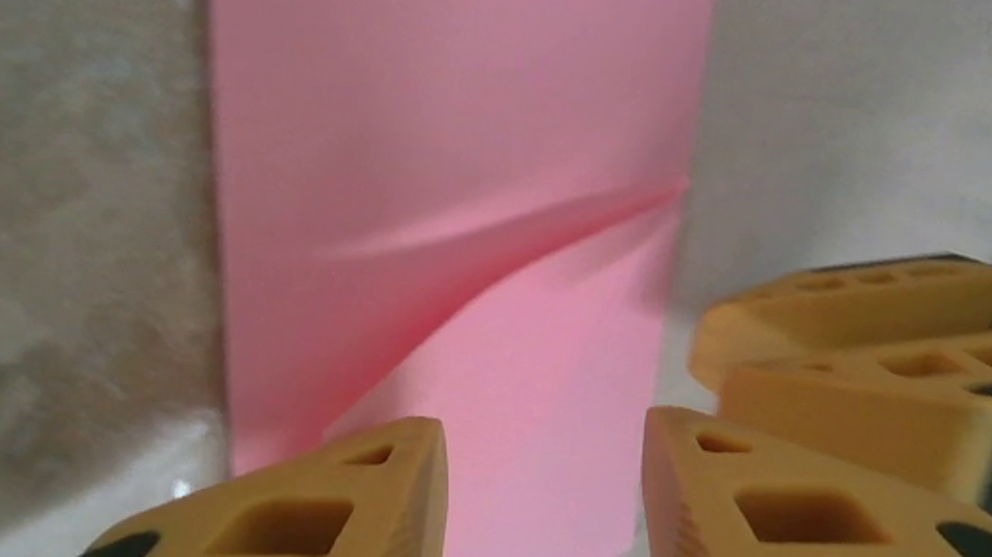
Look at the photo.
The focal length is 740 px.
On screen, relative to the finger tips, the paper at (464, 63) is higher.
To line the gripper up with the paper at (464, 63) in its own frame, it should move 1.1 cm to the left and 3.9 cm up.
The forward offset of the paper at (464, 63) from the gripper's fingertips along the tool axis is 3.5 cm.
